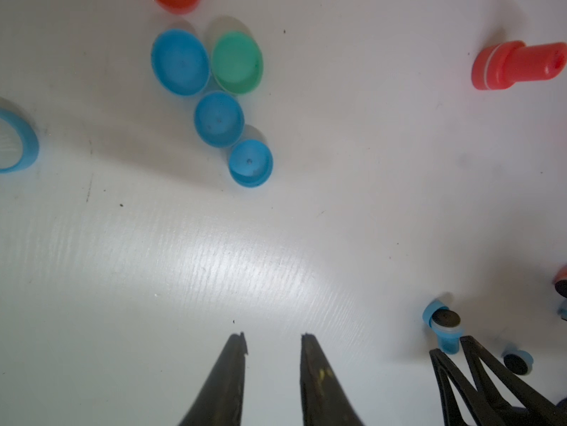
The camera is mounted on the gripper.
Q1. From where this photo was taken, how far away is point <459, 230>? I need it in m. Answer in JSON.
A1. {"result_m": 0.224}

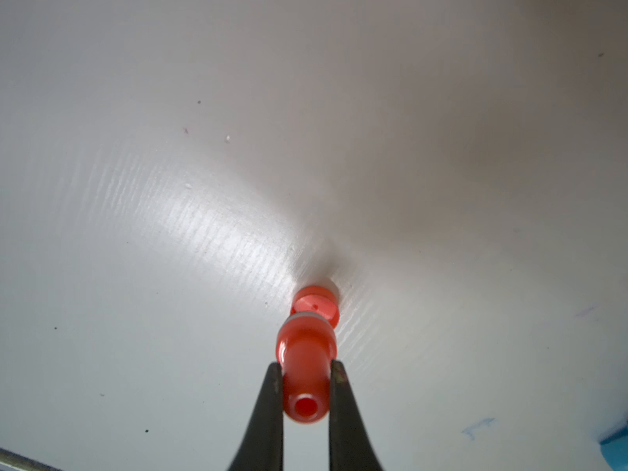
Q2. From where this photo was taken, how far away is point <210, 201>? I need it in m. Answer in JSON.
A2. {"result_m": 0.120}

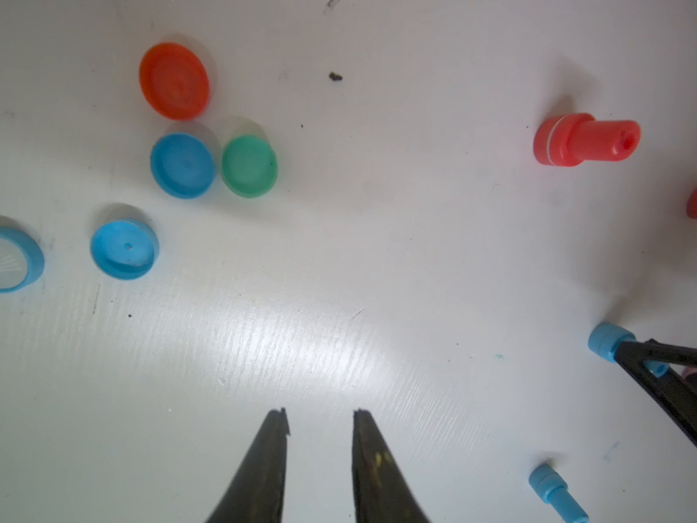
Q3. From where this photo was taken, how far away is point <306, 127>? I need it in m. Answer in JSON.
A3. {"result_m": 0.140}

